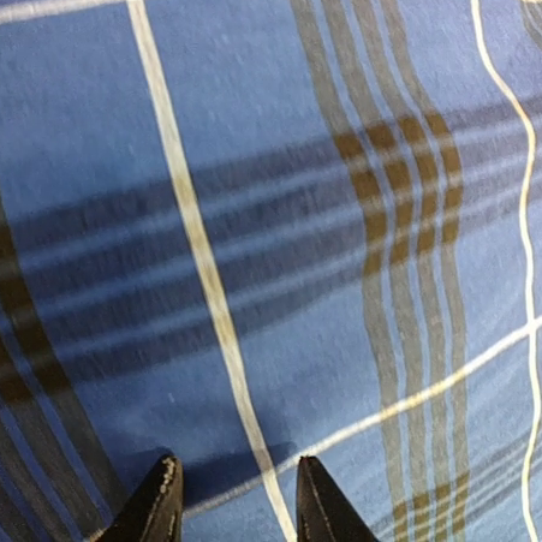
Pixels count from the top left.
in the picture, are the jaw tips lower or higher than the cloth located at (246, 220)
lower

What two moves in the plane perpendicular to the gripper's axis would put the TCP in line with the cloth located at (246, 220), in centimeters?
right 0.1, up 6.0

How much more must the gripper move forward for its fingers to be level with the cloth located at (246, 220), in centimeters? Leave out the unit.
1.8

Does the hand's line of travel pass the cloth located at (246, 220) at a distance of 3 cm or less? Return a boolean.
false

